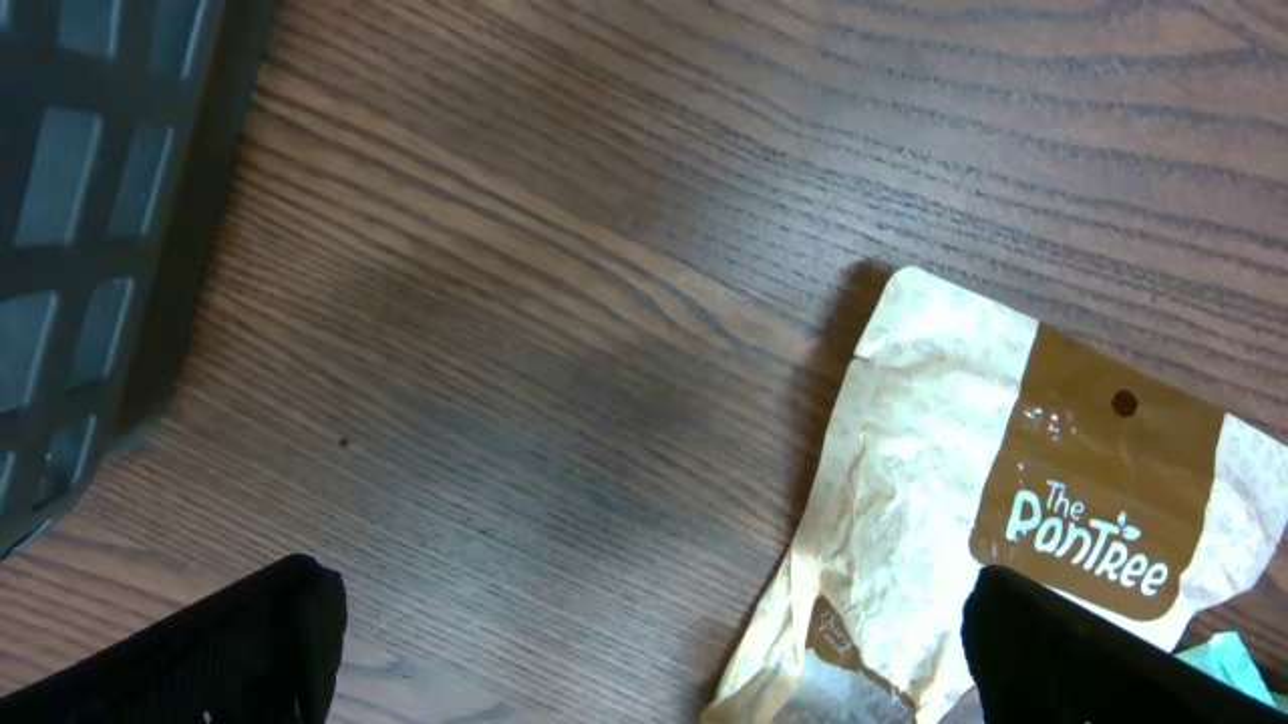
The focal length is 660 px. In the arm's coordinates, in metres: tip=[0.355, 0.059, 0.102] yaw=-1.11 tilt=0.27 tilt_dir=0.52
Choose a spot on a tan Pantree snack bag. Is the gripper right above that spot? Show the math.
Tan Pantree snack bag: pixel (1017, 455)
Spot straight below the gripper: (649, 405)
Error right in the picture ≈ 0.098 m
Error up in the picture ≈ -0.003 m
Picture right, in the arm's axes = (cos(yaw), sin(yaw)) = (cos(-1.11), sin(-1.11)) = (0.445, -0.896)
Picture up, in the arm's axes = (-sin(yaw), cos(yaw)) = (0.896, 0.445)
Move = error right · picture right + error up · picture up = 0.098 · (0.445, -0.896) + (-0.003) · (0.896, 0.445) = (0.041, -0.089) m
Target = tip + move = (0.355, 0.059) + (0.041, -0.089) = (0.396, -0.030) m
Length of the move = √(0.041² + (-0.089)²) = 0.098 m
Lined up (within 0.02 m)? 0.098 ≥ 0.02, so no
